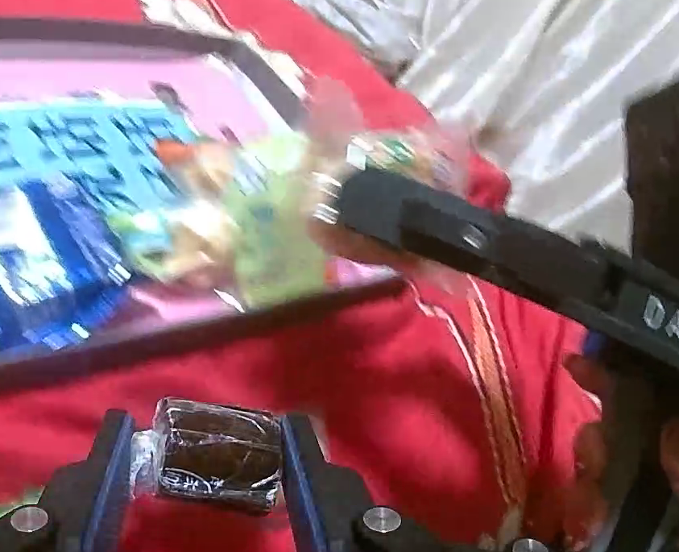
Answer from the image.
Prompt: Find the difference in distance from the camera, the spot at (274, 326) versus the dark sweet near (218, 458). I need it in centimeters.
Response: 10.0 cm

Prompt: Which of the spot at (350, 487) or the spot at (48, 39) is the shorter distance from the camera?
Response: the spot at (350, 487)

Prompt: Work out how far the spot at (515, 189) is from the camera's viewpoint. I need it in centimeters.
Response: 157.7 cm

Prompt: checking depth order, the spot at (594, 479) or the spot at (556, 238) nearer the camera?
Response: the spot at (556, 238)

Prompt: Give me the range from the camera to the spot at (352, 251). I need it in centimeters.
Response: 15.0 cm

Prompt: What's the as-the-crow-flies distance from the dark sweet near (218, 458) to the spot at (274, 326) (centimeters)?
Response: 10.2 cm

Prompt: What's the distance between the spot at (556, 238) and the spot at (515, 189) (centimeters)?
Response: 158.4 cm

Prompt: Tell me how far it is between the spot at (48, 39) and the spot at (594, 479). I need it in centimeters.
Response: 36.9 cm

